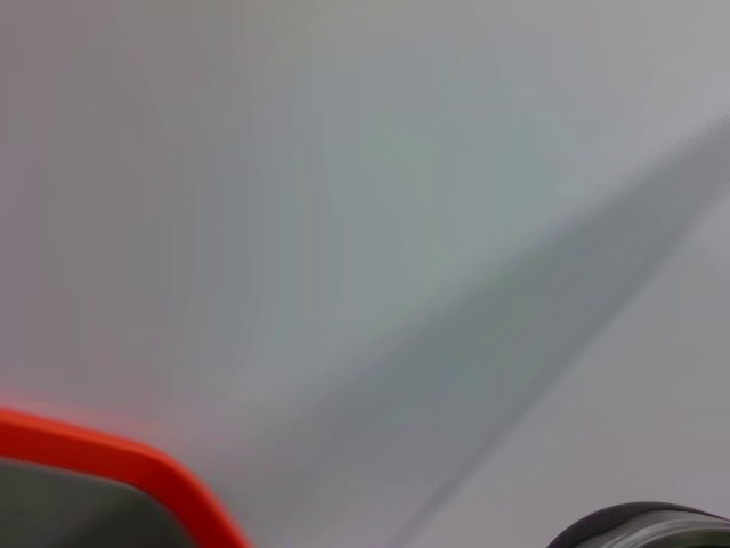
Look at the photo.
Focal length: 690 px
camera depth of the spot at pixel column 598, row 257 (cm) = 71.1
distance the spot at pixel column 598, row 257 to the spot at pixel column 635, row 252 (cm) = 8.3
the spot at pixel column 635, row 252 z-depth (cm) = 76.8
the spot at pixel column 524, row 153 or the spot at pixel column 122, row 93 farther away = spot at pixel column 524, row 153
depth reading for the spot at pixel column 639, row 118 (cm) = 59.1
3D distance between the spot at pixel column 639, row 118 and the spot at pixel column 122, row 93 (cm) = 45.0
est. distance the spot at pixel column 354, row 384 to the spot at pixel column 459, row 203 (cm) = 17.3
the spot at pixel column 459, row 203 z-depth (cm) = 51.0
